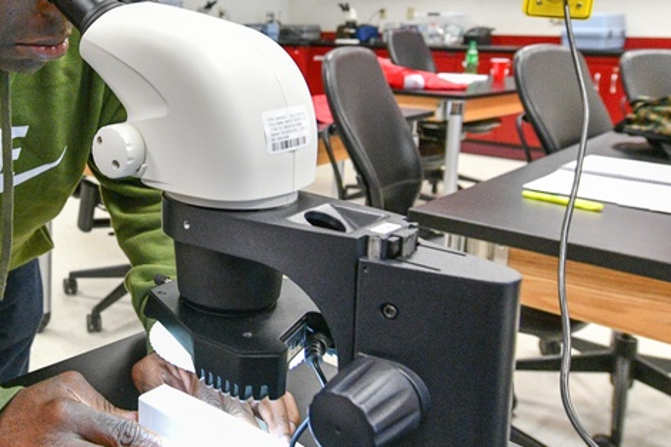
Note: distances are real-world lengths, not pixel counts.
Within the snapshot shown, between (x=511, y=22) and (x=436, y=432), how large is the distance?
6.65 m

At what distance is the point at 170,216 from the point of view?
450 mm

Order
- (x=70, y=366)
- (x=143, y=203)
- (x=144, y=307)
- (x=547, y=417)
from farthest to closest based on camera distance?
(x=547, y=417), (x=143, y=203), (x=70, y=366), (x=144, y=307)

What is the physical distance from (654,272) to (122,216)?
2.24 ft

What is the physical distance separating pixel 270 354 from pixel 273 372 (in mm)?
12

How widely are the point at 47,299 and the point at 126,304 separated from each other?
323mm

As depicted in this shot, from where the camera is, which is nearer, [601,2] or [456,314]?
[456,314]

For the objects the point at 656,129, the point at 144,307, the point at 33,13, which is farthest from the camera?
the point at 656,129

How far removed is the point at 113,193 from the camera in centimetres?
94

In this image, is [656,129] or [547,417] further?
[547,417]

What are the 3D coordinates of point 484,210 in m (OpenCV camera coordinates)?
(0.23, -0.02, 1.25)

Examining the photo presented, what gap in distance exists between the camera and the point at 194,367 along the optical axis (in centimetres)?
47

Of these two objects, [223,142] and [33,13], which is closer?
[223,142]

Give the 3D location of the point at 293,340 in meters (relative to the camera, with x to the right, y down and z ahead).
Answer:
(-0.03, 0.07, 0.46)

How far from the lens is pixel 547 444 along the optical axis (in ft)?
6.61

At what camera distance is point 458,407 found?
16.9 inches

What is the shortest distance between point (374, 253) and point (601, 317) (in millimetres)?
868

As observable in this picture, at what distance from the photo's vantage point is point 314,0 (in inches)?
311

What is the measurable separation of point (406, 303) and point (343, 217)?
63 mm

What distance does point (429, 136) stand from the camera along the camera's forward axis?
3993 mm

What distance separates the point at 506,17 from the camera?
264 inches

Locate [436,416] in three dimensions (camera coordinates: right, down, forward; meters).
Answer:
(0.05, 0.10, 0.43)

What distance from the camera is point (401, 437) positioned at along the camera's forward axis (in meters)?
0.42
